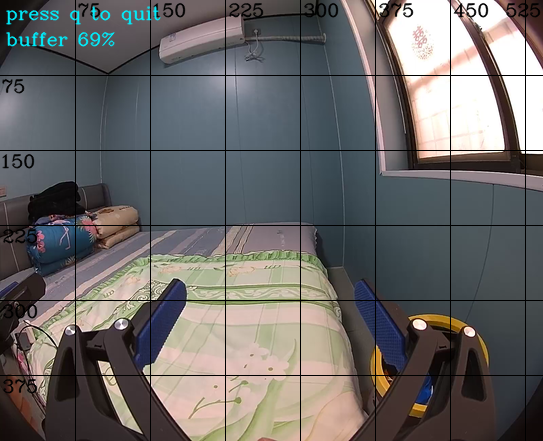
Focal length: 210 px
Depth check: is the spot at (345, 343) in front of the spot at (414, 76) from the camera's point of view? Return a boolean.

true

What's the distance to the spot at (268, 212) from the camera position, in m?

1.80 meters

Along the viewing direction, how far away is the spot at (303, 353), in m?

0.37 meters

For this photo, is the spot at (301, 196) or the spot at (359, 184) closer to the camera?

the spot at (359, 184)

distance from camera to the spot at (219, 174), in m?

1.77 meters

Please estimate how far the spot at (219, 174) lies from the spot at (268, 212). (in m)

0.55 meters

